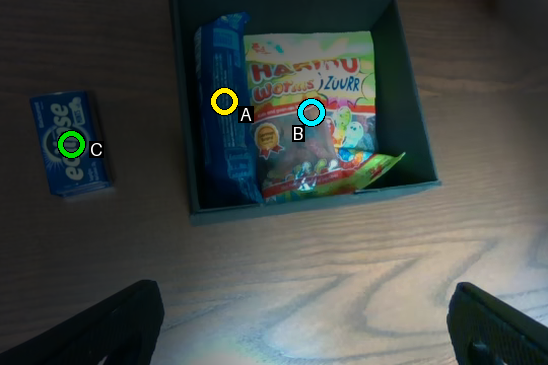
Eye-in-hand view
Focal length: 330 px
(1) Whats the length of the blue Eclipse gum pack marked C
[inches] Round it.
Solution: 3 in.
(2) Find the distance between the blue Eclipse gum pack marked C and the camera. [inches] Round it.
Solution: 10 in.
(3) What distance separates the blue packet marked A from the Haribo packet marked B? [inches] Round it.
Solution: 3 in.
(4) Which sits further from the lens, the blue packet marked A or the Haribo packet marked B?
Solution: The Haribo packet.
